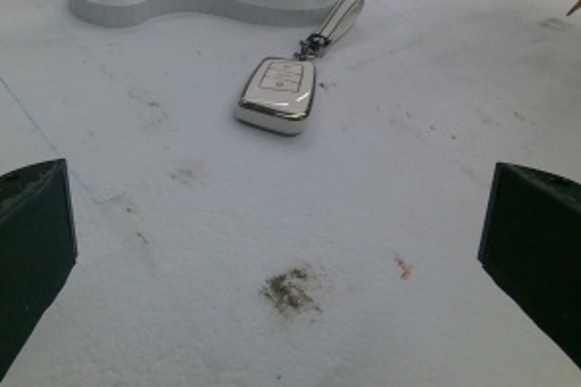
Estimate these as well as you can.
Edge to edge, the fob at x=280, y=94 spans 37 mm.
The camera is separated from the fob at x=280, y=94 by 239 mm.
